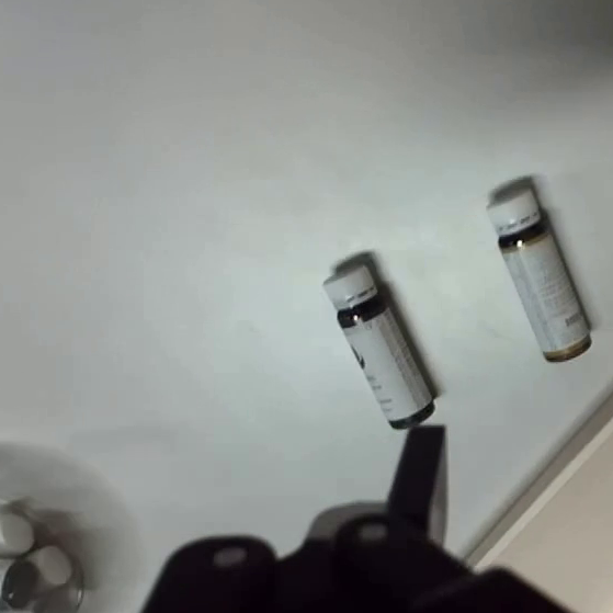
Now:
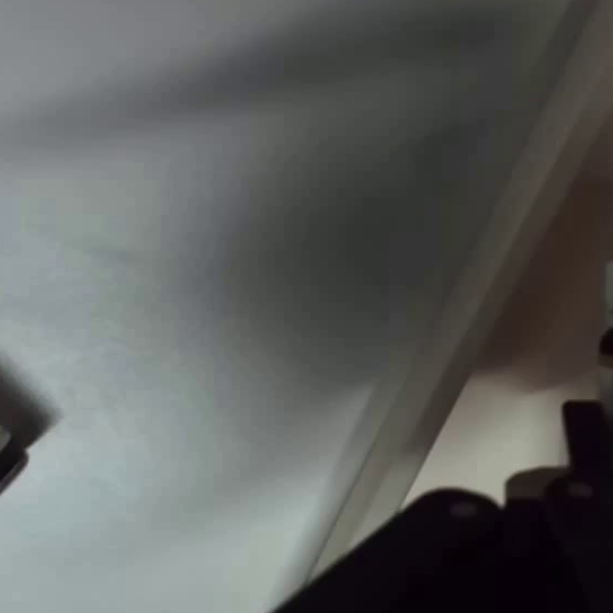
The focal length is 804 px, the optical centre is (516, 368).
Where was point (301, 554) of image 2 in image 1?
[526, 483]
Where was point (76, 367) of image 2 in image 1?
[460, 373]
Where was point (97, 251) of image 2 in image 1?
[485, 328]
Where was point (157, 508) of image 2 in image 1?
[471, 443]
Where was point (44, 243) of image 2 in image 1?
[466, 321]
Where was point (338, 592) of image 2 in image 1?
on the gripper
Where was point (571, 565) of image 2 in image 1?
on the gripper
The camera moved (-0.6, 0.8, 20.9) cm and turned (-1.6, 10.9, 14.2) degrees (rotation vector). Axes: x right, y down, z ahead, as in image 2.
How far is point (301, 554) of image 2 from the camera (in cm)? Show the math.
Same point in image 1: (526, 483)
Lens distortion: small
Without the rotation = (526, 483) rotated by (1.6, -10.9, -14.2) degrees = (399, 475)
Parallax in x = 399 - 301 = 98 px
Pixels from centre = 399 - 516 = -117 px
Depth = (focal length * move right - pixels from centre * move ahead) / parallax = (804 * (-0.6) - (-117) * 20.9) / 98 = (-482.4 - (-2445.3)) / 98 = 1962.9 / 98 = 20.0 cm
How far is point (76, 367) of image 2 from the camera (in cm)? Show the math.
Same point in image 1: (460, 373)
Lens distortion: small
Without the rotation = (460, 373) rotated by (1.6, -10.9, -14.2) degrees = (304, 384)
Parallax in x = 304 - 76 = 228 px
Pixels from centre = 304 - 516 = -212 px
Depth = (focal length * move right - pixels from centre * move ahead) / parallax = (804 * (-0.6) - (-212) * 20.9) / 228 = (-482.4 - (-4430.8)) / 228 = 3948.4 / 228 = 17.3 cm
